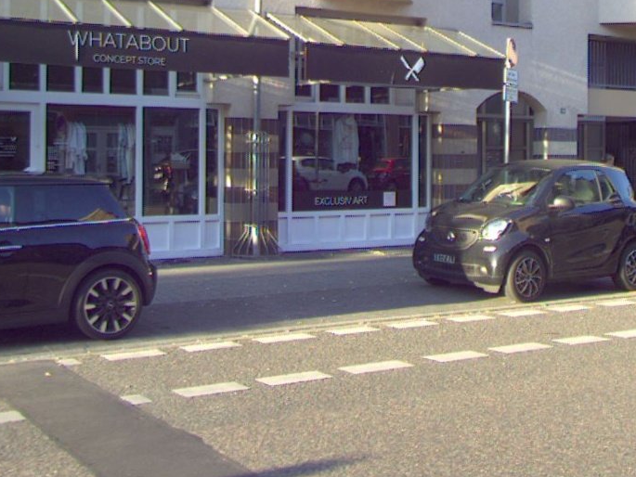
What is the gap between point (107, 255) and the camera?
8044 mm

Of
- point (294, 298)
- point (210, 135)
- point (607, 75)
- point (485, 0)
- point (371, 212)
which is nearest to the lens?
point (294, 298)

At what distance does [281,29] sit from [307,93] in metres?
1.14

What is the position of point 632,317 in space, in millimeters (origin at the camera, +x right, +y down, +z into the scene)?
(3064, 729, 9070)

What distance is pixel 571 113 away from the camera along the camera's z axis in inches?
759

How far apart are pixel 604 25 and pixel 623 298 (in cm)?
896

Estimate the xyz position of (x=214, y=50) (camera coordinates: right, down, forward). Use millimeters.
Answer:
(-1379, -2396, 11924)

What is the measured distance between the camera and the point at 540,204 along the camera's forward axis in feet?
34.6

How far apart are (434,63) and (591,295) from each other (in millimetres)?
4762

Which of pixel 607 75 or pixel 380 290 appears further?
pixel 607 75

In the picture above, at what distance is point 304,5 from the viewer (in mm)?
14407

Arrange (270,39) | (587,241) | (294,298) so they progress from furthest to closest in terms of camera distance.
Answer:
(270,39), (587,241), (294,298)

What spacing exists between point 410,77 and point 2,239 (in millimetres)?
7682

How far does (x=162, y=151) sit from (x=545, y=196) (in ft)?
20.3

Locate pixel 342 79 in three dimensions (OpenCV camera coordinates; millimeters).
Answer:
(384, -2449, 14432)

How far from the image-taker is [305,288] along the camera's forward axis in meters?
10.8

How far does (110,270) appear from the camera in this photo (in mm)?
8085

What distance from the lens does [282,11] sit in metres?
13.9

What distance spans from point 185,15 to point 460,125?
537 centimetres

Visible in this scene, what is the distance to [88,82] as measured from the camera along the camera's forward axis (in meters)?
12.8

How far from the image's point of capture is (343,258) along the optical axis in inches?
522

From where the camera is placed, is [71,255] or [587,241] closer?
[71,255]

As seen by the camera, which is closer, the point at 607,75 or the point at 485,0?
the point at 485,0
